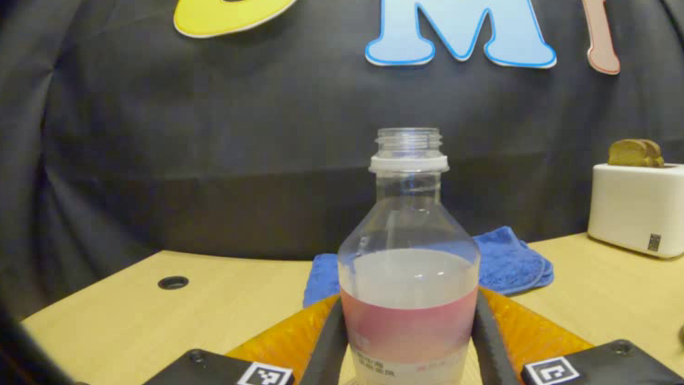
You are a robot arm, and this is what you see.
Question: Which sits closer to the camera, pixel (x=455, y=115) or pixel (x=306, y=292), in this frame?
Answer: Pixel (x=306, y=292).

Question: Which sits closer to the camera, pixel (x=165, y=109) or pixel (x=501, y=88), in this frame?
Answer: Pixel (x=501, y=88).

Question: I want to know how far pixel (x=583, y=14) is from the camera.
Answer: 39.3 cm.

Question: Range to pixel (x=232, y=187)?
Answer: 54.1 cm.

